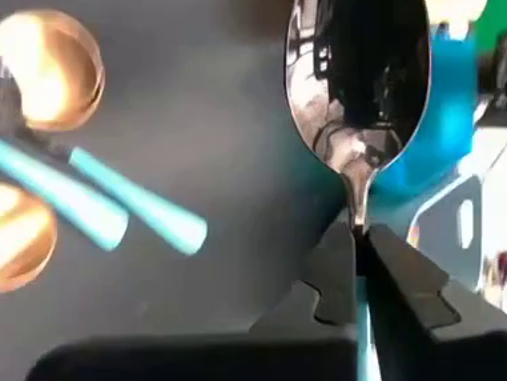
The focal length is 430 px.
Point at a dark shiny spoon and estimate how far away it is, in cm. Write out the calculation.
Pixel: (358, 36)
Edge pixels: (286, 87), (427, 87)
Span in the image = 427 - 286 = 141 px
True span ≈ 3.7 cm
Depth = focal length × true span / span in the image = 430 × 3.7 / 141 = 11.3 cm
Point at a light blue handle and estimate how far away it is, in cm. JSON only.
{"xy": [87, 207], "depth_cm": 20.0}
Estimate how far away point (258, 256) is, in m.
0.305
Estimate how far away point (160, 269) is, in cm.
24.0
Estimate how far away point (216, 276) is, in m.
0.273
